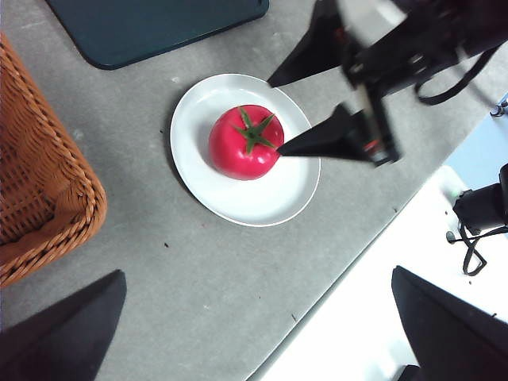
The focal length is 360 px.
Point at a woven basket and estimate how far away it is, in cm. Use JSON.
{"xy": [51, 192], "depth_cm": 30.7}
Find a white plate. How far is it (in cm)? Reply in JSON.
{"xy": [268, 200], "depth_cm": 41.9}
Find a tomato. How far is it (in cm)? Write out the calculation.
Position in the image: (246, 139)
Edges: (234, 178), (257, 105)
Apparent size = √((257 - 234)² + (178 - 105)²) = 77 px
True size ≈ 7.9 cm
Depth = focal length × true size / apparent size = 360 × 7.9 / 77 = 36.9 cm
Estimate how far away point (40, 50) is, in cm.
35.8
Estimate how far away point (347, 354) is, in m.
0.409
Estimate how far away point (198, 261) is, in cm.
36.8
